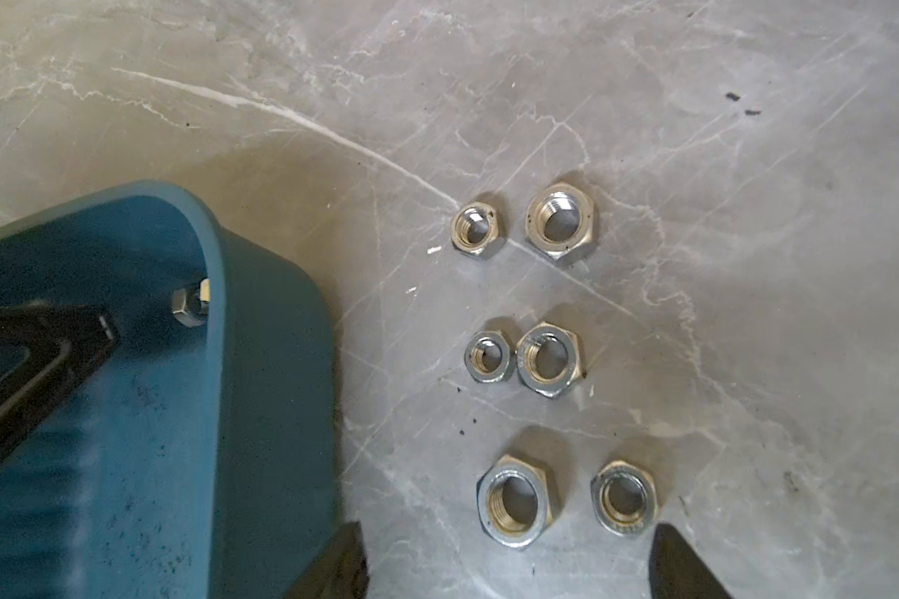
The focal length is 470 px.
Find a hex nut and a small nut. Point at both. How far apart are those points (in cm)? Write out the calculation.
Hex nut: pixel (477, 233), depth ≈ 18.4 cm
Small nut: pixel (622, 485), depth ≈ 14.6 cm
Offset across the image ≈ 8.8 cm
Depth offset = 18.4 − 14.6 = 3.8 cm
Distance = √(offset across the image² + depth offset²) = √(8.8² + 3.8²) = 9.6 cm
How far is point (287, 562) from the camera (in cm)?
14.4
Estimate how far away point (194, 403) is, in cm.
21.2
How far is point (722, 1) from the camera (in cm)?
17.5
